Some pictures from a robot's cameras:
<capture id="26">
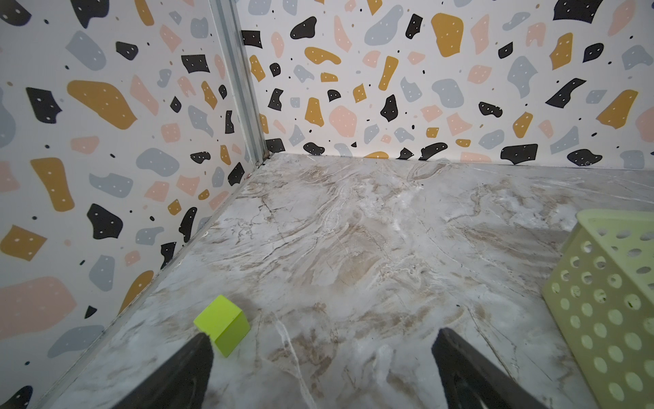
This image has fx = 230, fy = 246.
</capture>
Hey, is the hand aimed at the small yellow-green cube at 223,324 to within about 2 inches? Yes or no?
No

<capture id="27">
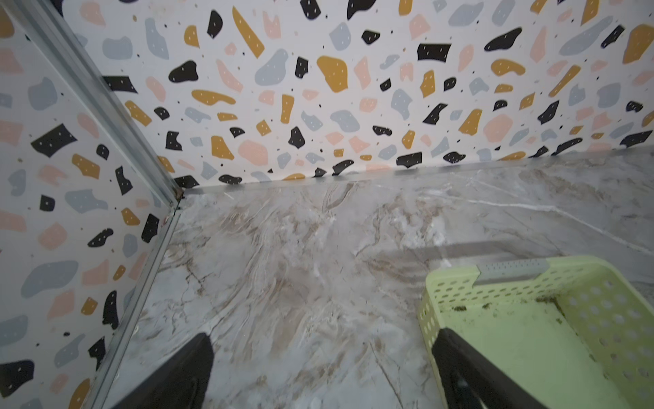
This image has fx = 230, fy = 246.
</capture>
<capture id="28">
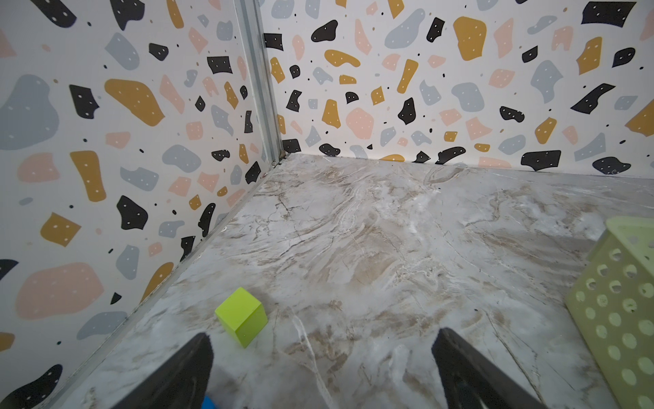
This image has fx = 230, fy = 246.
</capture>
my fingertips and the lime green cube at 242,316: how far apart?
4.9 inches

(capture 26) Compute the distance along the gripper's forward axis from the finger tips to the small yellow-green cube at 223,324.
2.7 inches

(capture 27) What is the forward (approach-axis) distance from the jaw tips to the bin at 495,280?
5.5 inches

